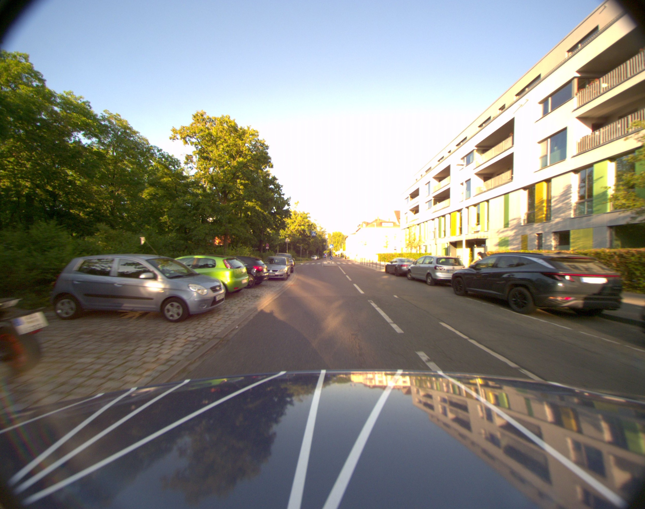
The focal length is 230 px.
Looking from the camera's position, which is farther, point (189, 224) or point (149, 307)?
point (189, 224)

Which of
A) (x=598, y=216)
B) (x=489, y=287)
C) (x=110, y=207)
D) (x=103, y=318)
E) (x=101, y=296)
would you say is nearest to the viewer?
(x=101, y=296)

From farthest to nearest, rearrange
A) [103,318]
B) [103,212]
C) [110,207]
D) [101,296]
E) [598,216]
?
1. [110,207]
2. [103,212]
3. [598,216]
4. [103,318]
5. [101,296]

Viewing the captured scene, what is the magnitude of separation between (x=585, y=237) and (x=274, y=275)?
61.1 ft

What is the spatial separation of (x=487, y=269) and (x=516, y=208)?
52.1 feet

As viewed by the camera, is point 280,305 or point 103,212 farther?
point 103,212

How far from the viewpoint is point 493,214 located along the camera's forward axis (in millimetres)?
21005

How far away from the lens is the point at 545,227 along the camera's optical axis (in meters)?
16.0

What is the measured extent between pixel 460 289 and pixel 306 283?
7.96 metres

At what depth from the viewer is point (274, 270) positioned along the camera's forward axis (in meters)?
13.4

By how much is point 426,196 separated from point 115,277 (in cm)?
3752

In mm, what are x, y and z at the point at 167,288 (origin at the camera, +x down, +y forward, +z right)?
(713, 5080, -3498)

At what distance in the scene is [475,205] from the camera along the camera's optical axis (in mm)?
23811

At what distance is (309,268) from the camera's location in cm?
2592

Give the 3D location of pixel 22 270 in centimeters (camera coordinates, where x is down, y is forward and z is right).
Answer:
(35, 610, -813)

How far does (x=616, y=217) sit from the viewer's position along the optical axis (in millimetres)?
12045

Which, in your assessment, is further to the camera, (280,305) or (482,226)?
(482,226)

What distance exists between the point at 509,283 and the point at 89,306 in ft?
34.0

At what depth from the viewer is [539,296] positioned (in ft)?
18.0

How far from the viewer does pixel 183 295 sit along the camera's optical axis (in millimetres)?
5042

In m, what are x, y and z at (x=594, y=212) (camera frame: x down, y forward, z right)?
(-2.55, 13.07, 15.62)

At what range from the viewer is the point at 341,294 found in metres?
8.87

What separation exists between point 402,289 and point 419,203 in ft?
105
